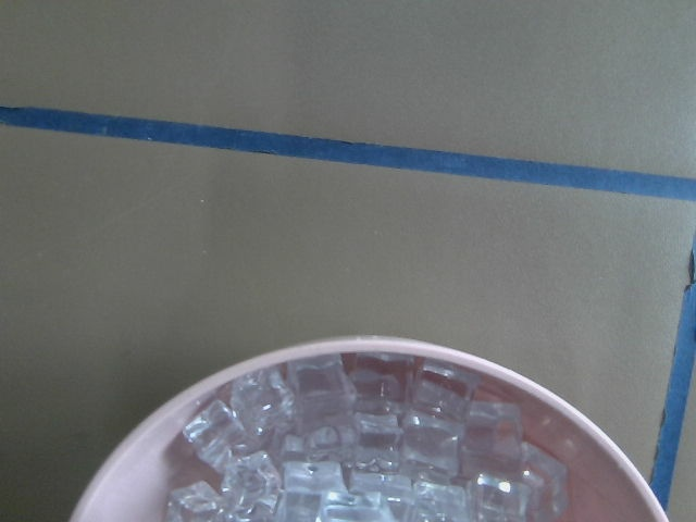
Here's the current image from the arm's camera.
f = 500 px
How much farther away does the surface at (x=481, y=63) sit than the surface at (x=310, y=390) (millimeters)? No need to be exact. Say it as you would aloud.
Forty-two millimetres.
Tell me the distance between the camera and the surface at (x=492, y=236). I need it in millimeters. No need to be exact. Say it as you would aloud.
Two hundred forty millimetres.
What's the camera depth reading for the surface at (x=75, y=471) (millimeters)? No need to be exact. Say it as you would aloud.
Two hundred fifty-eight millimetres.
In terms of depth, which comes first from the camera: the surface at (x=511, y=378) or the surface at (x=94, y=175)?
The surface at (x=511, y=378).
Please verify whether the lens is less than 400 millimetres from the surface at (x=85, y=336).
Yes.
Report the point-to-point distance between the surface at (x=492, y=236) and the surface at (x=481, y=63). I need it in millimeters. No need to be exact. Say it as you would aloud.
Eighty-one millimetres.
